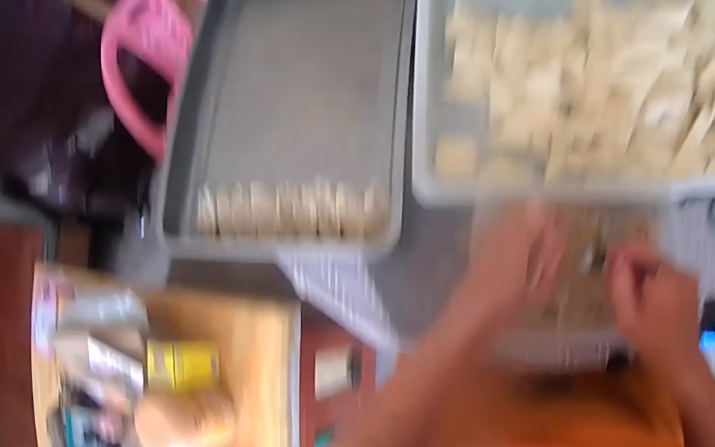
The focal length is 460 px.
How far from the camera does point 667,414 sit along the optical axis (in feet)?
0.939

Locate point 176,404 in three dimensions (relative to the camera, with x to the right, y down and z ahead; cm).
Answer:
(-27.2, 24.6, 58.3)

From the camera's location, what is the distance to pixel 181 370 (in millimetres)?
603

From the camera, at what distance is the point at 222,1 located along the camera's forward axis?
2.106 ft

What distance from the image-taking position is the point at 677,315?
0.296m

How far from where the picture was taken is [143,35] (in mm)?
1107

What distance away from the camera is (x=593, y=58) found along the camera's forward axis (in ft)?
1.390

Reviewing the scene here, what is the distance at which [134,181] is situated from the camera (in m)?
1.446

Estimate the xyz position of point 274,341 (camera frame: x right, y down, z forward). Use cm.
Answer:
(-13.6, 18.0, 69.6)

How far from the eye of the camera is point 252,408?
688 millimetres

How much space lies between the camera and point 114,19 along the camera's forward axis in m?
1.042

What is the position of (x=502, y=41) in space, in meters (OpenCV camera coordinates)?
(0.159, -0.214, 0.487)
